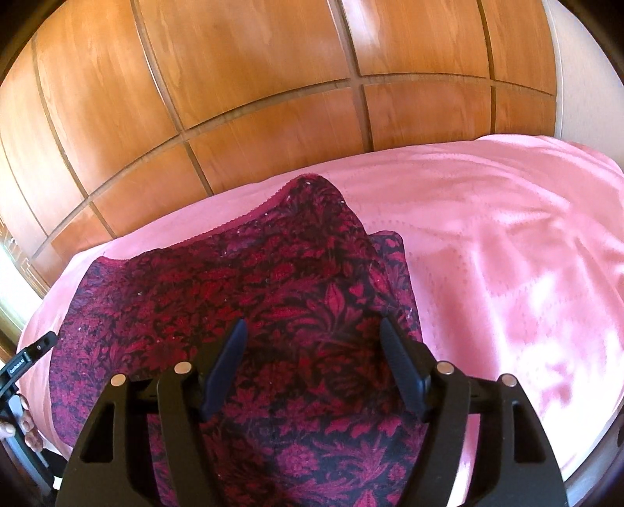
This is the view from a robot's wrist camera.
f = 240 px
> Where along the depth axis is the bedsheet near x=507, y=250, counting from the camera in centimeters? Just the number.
18.2
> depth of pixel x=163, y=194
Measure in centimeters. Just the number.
52.3
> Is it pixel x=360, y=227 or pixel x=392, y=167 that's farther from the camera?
pixel x=392, y=167
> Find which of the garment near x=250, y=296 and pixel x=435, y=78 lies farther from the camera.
pixel x=435, y=78
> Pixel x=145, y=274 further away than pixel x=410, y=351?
yes
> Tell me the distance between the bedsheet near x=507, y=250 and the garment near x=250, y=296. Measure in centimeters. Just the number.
24.1
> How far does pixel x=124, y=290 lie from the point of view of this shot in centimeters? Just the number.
17.4
